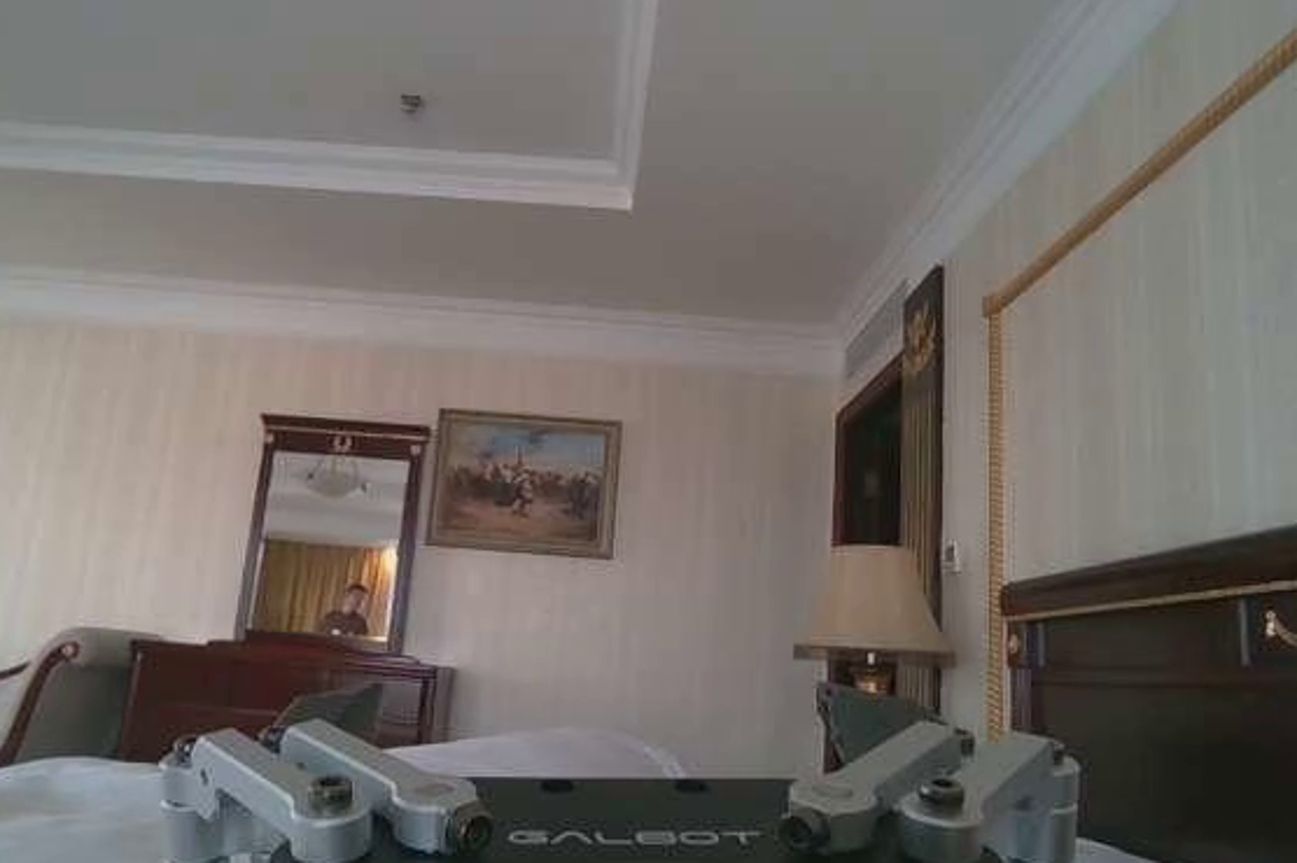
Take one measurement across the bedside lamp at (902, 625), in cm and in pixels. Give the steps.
Physical size ≈ 34.3 cm
Edge pixels: (822, 597), (948, 641)
Size in pixels = √((948 − 822)² + (641 − 597)²) = 133 px
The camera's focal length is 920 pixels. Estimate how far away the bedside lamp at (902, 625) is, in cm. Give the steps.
Depth = focal length × physical size ÷ size in pixels = 920 × 34.3 ÷ 133 = 237.3 cm
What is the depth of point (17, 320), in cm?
413.7
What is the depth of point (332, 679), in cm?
332.8
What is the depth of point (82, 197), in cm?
338.4
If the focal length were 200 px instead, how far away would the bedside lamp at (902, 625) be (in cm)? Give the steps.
Depth = focal length × physical size ÷ size in pixels = 200 × 34.3 ÷ 133 = 51.6 cm
